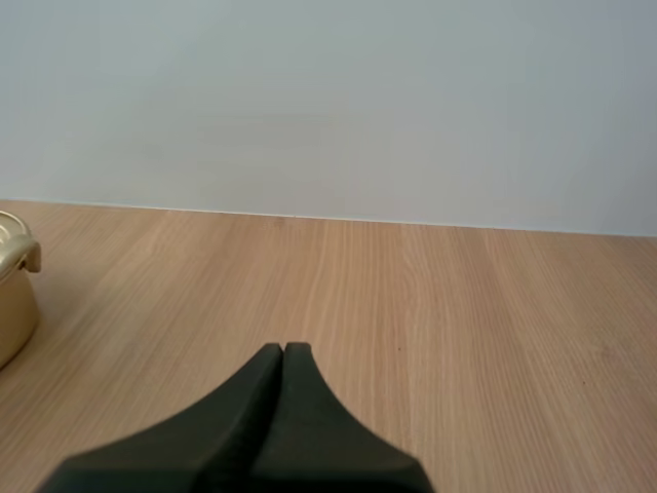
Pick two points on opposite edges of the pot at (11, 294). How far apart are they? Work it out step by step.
Actual span ≈ 9.8 cm
Edges: (21, 219), (21, 349)
Apparent span = 349 − 219 = 130 px
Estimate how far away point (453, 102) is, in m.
0.357
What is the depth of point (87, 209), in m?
0.462
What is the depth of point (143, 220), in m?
0.440
